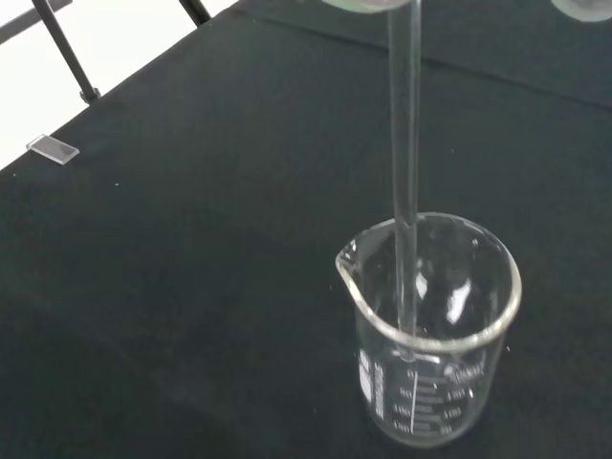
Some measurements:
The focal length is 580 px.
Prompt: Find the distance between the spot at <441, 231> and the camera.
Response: 25.6 centimetres

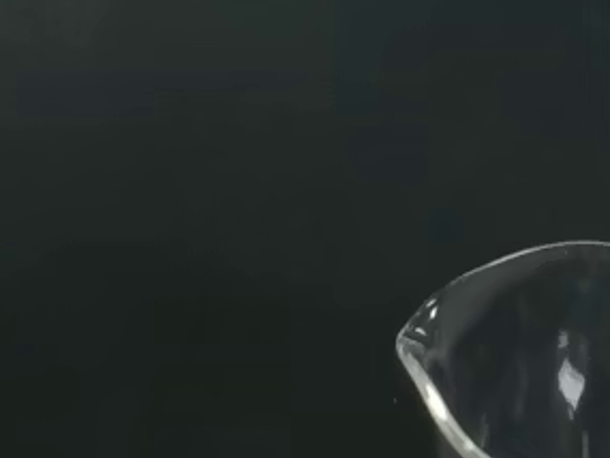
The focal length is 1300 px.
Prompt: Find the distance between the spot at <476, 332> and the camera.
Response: 29.0 centimetres

